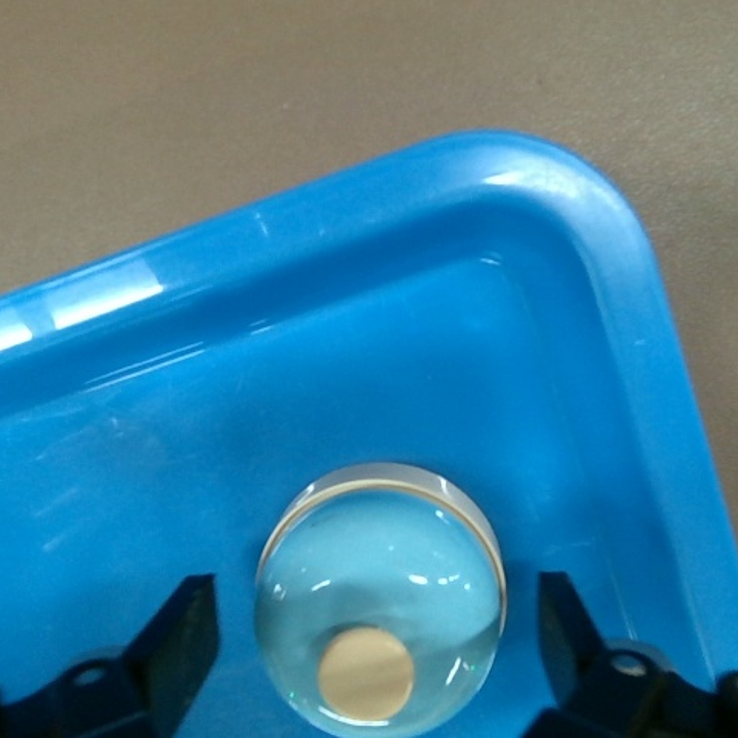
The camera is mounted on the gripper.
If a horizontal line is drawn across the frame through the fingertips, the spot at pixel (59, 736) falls below it.
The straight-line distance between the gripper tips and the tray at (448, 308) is 79 millimeters.
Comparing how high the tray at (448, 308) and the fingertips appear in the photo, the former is higher.
